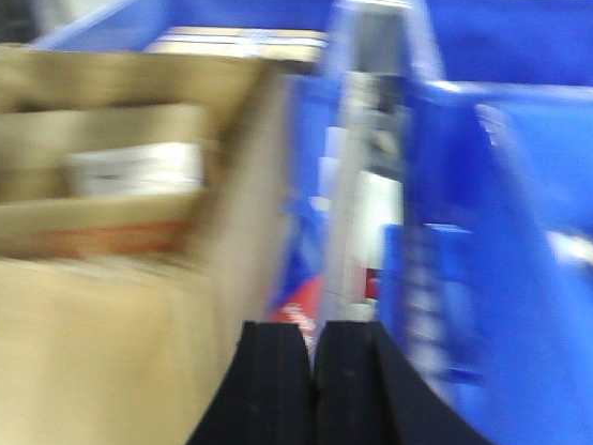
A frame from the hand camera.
Which is at less depth: the cardboard box near (88, 352) or the point at (322, 108)?
the cardboard box near (88, 352)
quick q: the point at (47, 337) under 400 mm from the cam? Answer yes or no.
yes
What's the distance between the point at (47, 337) and the point at (94, 357) in millimeters?
around 22 mm
How far would I have to move to get from the cardboard box near (88, 352) to the point at (322, 108) in a straight line in millimeters?
around 325 mm
Which is closest to the camera between the point at (94, 357) and the point at (543, 124)?
the point at (94, 357)
